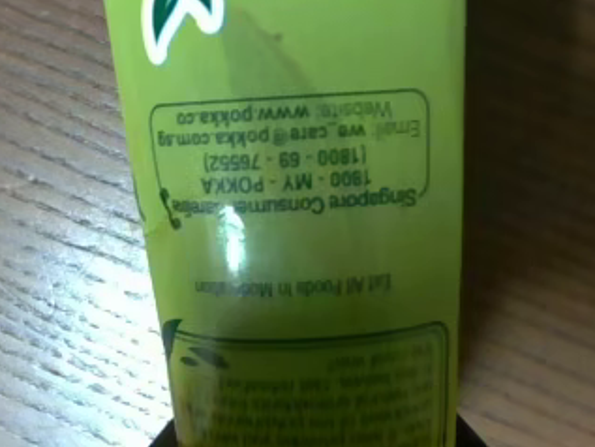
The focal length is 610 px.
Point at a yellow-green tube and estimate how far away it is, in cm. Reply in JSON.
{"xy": [288, 6], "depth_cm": 5.7}
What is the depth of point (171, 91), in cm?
6.1
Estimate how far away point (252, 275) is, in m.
0.063
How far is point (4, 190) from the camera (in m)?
0.124
